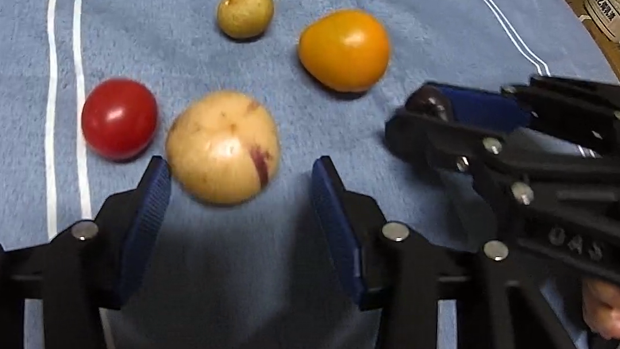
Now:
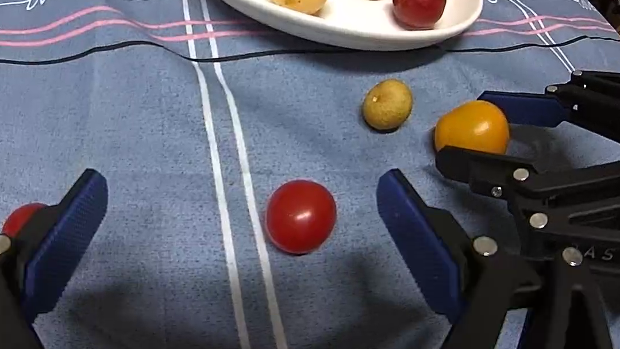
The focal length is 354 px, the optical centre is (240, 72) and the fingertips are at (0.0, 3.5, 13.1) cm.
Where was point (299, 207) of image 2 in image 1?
[113, 105]
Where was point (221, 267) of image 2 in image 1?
[40, 170]
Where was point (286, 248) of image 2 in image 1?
[98, 150]
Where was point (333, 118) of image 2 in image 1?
[185, 24]
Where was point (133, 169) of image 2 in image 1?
out of view
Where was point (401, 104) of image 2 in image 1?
[255, 8]
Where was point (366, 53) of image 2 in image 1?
out of view
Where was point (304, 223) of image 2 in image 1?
[116, 123]
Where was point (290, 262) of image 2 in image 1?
[109, 169]
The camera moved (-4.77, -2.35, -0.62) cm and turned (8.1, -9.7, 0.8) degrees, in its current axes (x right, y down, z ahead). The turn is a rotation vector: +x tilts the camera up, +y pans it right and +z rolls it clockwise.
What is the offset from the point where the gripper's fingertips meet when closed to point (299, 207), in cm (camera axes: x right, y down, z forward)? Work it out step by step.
Match in image 1: (113, 105)
Lens distortion: too large to triangulate
Depth: about 12.5 cm
Right of the camera: about 2.2 cm
Down from the camera: about 5.1 cm
Offset = (right, down, depth) - fingertips = (2.2, 5.1, 12.5) - (0.0, 3.5, 13.1) = (2.2, 1.6, -0.6) cm
Between the fingers? maybe
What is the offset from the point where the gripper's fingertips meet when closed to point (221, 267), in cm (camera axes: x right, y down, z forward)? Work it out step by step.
Match in image 1: (40, 170)
Lens distortion: too large to triangulate
Depth: about 12.6 cm
Right of the camera: about -0.8 cm
Down from the camera: about 7.8 cm
Offset = (right, down, depth) - fingertips = (-0.8, 7.8, 12.6) - (0.0, 3.5, 13.1) = (-0.8, 4.3, -0.5) cm
Between the fingers? no
